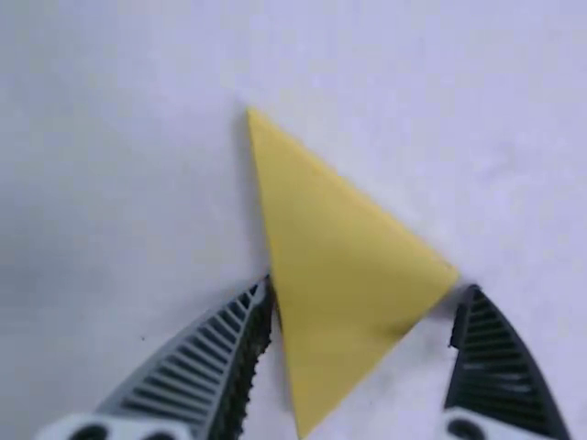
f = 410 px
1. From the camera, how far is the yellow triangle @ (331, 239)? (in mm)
110 mm
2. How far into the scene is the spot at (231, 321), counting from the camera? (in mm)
103 mm
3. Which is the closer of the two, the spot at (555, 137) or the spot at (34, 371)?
The spot at (555, 137)
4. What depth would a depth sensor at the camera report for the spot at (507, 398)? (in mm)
81 mm
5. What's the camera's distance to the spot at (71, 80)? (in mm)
103 mm
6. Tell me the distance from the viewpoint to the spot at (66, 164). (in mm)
109 mm
